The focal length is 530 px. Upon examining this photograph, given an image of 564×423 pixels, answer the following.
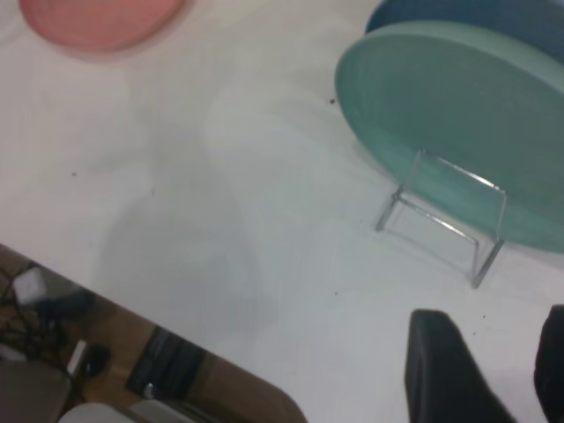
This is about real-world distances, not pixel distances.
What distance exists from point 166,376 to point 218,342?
0.989m

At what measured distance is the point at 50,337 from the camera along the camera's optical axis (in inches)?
57.22

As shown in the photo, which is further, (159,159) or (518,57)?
(159,159)

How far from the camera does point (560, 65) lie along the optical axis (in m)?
0.241

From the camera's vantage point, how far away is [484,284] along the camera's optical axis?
0.406 m

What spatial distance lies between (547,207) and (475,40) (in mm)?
145

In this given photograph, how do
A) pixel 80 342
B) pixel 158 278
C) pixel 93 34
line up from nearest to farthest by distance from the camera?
pixel 158 278 < pixel 93 34 < pixel 80 342

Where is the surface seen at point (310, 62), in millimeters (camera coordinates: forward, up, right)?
(496, 142, 31)

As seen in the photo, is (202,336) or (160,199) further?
(160,199)

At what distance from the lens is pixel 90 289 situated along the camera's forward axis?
0.478 metres

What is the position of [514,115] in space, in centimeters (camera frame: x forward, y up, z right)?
(28.4, 5.3, 12.5)

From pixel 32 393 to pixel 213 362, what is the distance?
0.423m

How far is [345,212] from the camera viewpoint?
17.57 inches

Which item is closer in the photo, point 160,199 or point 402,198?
point 402,198

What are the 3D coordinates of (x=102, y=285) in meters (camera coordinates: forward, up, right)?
(0.476, -0.062, -0.154)

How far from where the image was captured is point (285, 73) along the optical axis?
0.499 metres

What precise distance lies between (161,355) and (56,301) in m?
0.339

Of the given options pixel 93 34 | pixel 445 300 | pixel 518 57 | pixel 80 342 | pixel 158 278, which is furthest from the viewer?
pixel 80 342

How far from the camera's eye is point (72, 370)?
4.610ft

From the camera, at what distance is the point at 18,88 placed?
0.565m

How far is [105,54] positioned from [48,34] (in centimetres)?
6.5

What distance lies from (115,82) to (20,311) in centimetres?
115.6

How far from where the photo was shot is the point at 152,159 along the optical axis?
503mm
